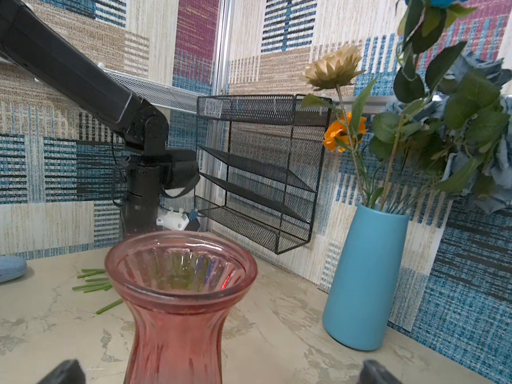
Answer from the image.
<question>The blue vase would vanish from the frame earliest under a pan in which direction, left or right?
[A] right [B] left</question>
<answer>[B] left</answer>
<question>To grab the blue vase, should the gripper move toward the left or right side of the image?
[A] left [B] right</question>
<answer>[B] right</answer>
